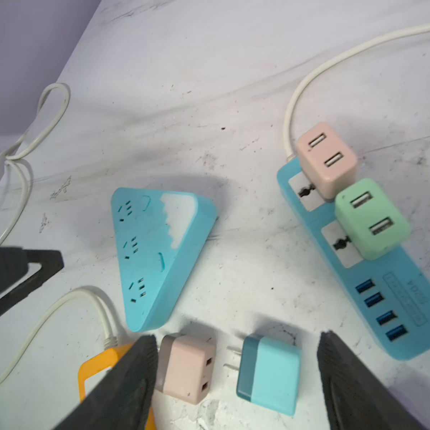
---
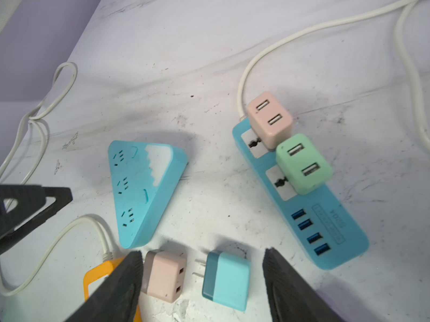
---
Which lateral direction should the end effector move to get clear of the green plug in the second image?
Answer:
Left
